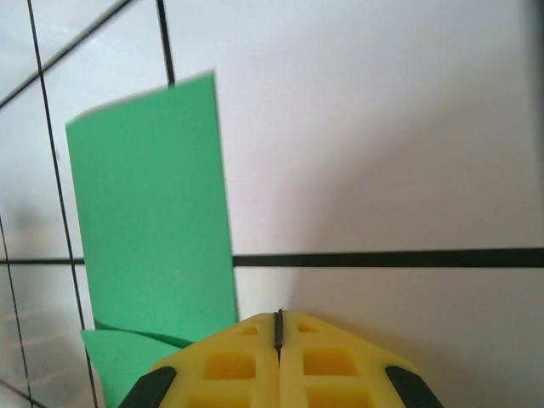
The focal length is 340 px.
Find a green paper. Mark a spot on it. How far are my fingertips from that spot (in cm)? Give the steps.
Where the fingertips would meet: pixel (279, 331), depth ≈ 9.3 cm
Green paper: pixel (146, 152), depth ≈ 12.9 cm
Ahead = object depth - fingertip depth = 12.9 - 9.3 = 3.6 cm
Right of the fingertips ≈ -5.0 cm
Down from the fingertips ≈ -5.6 cm
Distance = √(ahead² + right² + down²) = √(3.6² + (-5.0)² + (-5.6)²) = 8.3 cm
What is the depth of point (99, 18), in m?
0.138
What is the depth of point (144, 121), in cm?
12.7
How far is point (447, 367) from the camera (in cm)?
7.5
